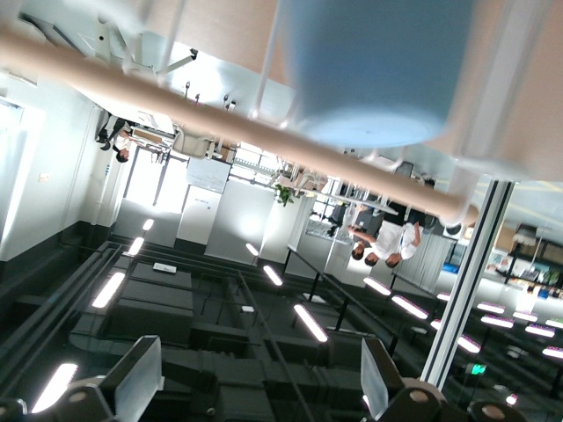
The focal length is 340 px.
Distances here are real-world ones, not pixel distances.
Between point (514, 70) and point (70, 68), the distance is 18.4 cm.
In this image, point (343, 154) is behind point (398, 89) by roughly 4.2 cm.
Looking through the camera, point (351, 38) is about 12.1 cm away.
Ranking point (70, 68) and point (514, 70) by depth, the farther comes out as point (514, 70).
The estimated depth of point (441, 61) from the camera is 11.8 cm.
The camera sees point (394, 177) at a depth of 17.2 cm.
